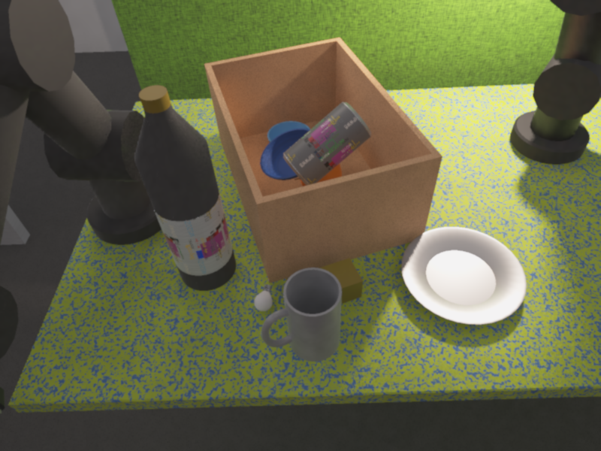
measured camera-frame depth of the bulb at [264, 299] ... 64.5 cm
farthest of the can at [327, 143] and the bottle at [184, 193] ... the can
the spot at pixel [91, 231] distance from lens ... 78.5 cm
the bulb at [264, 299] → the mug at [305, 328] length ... 11.8 cm
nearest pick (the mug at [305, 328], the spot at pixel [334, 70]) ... the mug at [305, 328]
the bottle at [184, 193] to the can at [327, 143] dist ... 21.9 cm
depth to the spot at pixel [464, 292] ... 66.4 cm
